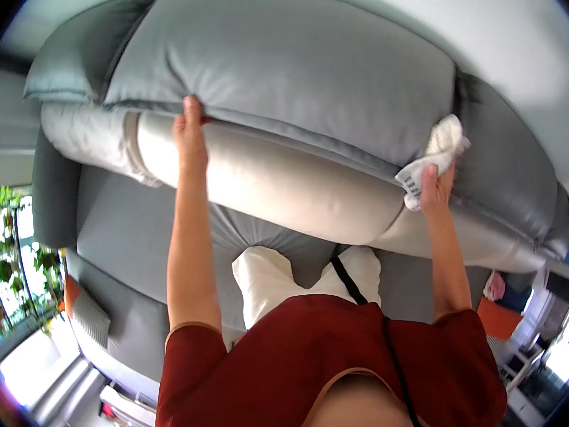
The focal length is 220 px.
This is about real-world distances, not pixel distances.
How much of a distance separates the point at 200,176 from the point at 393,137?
28.2cm

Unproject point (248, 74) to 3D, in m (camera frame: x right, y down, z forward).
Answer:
(-0.045, -0.168, 0.224)

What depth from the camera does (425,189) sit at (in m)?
0.27

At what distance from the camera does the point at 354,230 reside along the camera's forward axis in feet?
1.64

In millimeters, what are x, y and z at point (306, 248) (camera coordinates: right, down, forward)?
(74, 121, 755)

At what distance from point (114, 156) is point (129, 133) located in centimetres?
10.5

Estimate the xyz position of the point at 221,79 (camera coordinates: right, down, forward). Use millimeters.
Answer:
(-83, -171, 237)

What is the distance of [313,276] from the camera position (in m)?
0.78

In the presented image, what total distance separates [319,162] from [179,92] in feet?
0.87

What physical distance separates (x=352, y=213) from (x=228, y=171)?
273 millimetres

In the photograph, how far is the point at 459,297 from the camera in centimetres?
26.9

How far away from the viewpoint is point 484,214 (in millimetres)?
324

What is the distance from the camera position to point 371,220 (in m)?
0.47

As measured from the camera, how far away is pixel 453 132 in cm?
20.6

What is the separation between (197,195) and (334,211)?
0.27 metres

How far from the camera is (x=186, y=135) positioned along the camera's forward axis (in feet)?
0.94

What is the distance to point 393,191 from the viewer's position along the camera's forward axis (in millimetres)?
408
